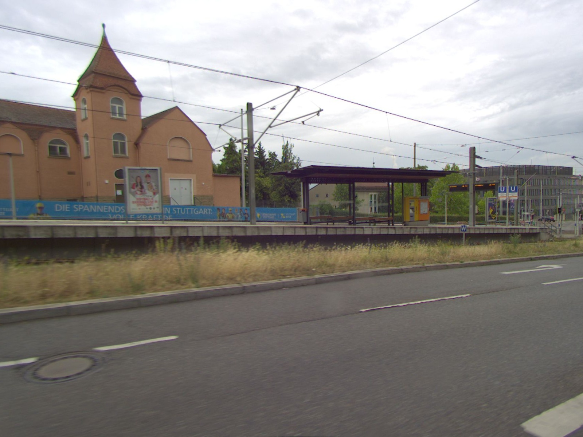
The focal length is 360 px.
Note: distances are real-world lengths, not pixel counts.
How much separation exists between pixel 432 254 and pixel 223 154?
2252 inches

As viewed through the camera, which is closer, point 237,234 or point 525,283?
point 525,283

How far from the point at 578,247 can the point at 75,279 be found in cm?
2160

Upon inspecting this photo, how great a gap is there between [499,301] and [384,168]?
1424 cm

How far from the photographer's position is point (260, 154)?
71734 millimetres

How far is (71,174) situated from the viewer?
39084 mm

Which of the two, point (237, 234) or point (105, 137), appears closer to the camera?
point (237, 234)

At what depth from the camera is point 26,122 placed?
122 feet

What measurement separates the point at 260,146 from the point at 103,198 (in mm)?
38736

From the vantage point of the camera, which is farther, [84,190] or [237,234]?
[84,190]

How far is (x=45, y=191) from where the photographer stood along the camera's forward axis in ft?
123

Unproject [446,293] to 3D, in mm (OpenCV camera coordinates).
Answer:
(3121, 1455, 7106)

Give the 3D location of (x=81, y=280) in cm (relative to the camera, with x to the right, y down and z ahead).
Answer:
(-375, 107, 654)

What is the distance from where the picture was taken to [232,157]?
64.7 m

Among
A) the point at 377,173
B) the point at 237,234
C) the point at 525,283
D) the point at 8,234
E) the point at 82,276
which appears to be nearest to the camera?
the point at 82,276

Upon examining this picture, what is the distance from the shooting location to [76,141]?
39504 millimetres

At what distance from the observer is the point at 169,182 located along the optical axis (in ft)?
138

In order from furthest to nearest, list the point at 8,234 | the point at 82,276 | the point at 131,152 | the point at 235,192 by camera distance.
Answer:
the point at 235,192
the point at 131,152
the point at 8,234
the point at 82,276

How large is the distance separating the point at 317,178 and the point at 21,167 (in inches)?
1265

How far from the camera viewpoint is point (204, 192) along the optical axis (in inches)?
1791

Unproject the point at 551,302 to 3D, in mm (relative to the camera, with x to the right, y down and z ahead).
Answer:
(4850, 1494, 6510)

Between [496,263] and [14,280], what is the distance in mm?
13094

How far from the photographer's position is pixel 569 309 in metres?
5.88
